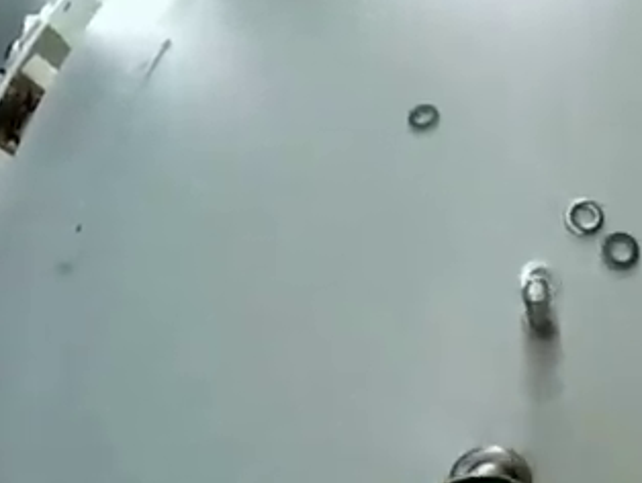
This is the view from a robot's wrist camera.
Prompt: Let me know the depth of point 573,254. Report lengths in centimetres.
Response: 18.1

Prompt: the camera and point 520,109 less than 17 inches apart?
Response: Yep.

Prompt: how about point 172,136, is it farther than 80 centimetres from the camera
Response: Nope.

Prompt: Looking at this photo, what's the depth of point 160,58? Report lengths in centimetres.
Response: 49.8

